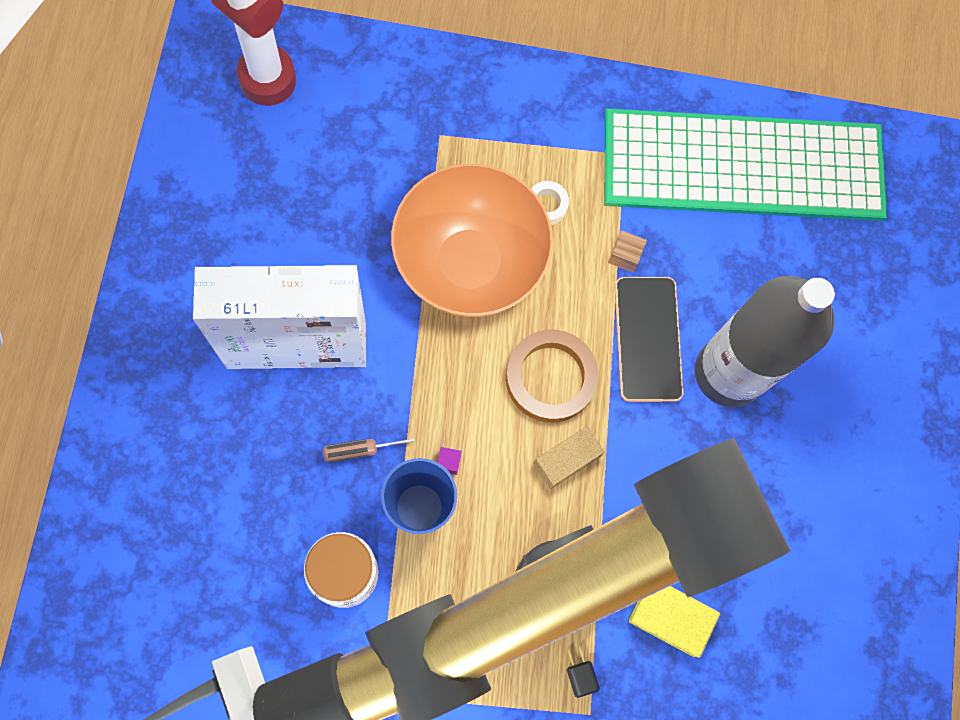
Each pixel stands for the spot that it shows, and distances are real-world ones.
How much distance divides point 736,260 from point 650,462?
0.282 m

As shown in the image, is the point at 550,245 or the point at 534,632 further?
the point at 550,245

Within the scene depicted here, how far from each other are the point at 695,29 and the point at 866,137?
3.399 feet

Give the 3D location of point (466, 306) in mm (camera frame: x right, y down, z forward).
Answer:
(-16, -64, 1335)

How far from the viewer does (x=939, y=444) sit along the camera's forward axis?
4.415ft

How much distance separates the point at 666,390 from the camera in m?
1.334

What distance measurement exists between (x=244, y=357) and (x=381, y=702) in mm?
499

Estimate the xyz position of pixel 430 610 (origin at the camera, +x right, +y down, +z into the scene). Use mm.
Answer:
(-40, 204, 906)

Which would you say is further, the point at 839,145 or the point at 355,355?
the point at 839,145

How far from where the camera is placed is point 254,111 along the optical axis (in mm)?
1409

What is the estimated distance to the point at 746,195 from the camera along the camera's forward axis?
4.576ft

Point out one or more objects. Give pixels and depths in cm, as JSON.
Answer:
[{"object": "jar", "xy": [341, 570], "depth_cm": 117.1}, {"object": "box", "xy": [568, 457], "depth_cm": 128.2}]

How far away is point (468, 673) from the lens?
88.3 centimetres

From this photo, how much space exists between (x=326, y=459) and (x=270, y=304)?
23.3cm

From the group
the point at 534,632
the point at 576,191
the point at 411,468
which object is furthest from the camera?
the point at 576,191

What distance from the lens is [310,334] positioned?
119.0 centimetres

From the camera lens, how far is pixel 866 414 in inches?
53.16

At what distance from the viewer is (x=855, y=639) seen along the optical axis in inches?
50.45
